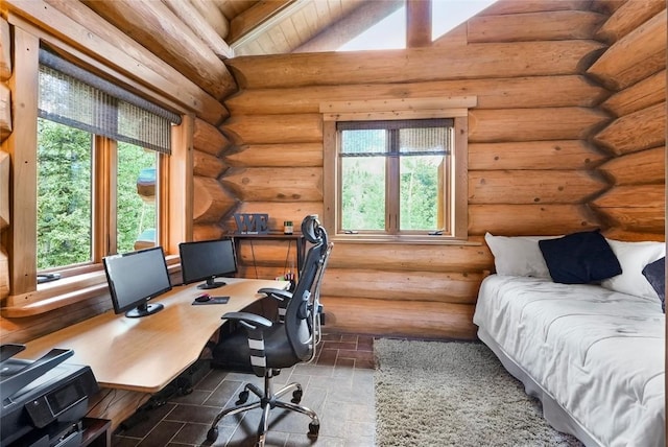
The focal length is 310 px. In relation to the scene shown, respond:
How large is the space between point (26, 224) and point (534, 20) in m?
4.29

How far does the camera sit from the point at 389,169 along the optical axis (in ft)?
11.1

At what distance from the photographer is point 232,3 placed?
2969 mm

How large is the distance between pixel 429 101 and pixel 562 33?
4.53ft

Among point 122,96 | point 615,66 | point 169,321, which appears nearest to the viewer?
point 169,321

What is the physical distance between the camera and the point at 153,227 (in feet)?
9.09

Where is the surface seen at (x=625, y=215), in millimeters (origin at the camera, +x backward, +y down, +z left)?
(-2736, -70, -2605)

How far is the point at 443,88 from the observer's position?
10.4ft

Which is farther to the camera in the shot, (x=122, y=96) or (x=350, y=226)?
(x=350, y=226)

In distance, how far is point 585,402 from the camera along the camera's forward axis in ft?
4.75

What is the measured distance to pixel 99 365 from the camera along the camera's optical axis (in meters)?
1.27

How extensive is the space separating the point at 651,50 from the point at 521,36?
106 cm

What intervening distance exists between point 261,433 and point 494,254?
2.52m

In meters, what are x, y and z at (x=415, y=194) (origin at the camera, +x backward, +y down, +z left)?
(-3.40, -0.32, -0.91)

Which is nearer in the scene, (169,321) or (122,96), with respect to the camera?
(169,321)

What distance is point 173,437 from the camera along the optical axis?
6.00 feet

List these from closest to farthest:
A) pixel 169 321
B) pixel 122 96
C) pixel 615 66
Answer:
pixel 169 321, pixel 122 96, pixel 615 66

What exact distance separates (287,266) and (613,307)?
9.00 feet

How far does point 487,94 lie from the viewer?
311 centimetres

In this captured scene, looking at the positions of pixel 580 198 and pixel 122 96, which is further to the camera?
pixel 580 198

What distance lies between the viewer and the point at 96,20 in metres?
1.84

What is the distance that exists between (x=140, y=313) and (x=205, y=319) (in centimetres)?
42

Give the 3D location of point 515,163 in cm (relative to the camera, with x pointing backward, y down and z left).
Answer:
(-312, -61, -185)
